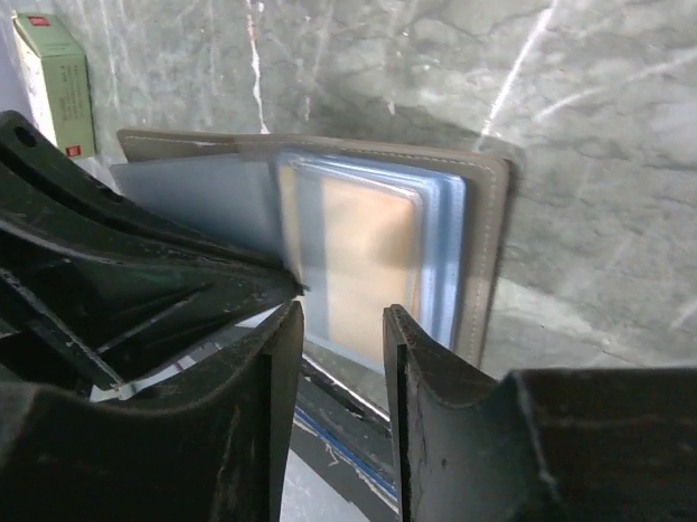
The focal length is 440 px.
Distance of the spot at pixel 2,116 from camera < 14 inches? -> yes
Measure the spot at pixel 432,440 to the spot at pixel 413,500, straight line. Tell me briefly. -> roughly 1.3 inches
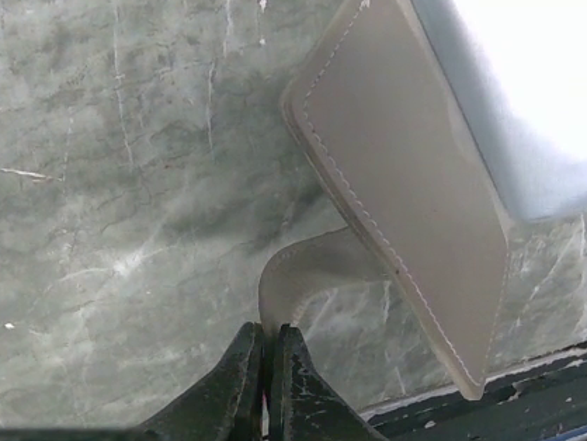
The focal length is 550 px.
Distance of the spot at pixel 458,198 from camera < 3.2 inches? -> no
Measure the spot at pixel 254,156 to the spot at pixel 35,323, straight line. Tell me briefly. -> roughly 3.4 inches
